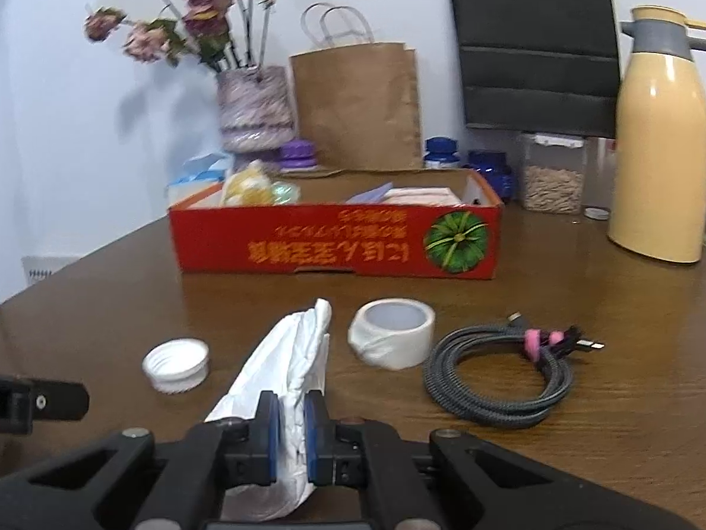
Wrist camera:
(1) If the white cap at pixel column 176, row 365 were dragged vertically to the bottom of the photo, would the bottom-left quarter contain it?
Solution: yes
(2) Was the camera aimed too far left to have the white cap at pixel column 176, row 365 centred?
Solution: no
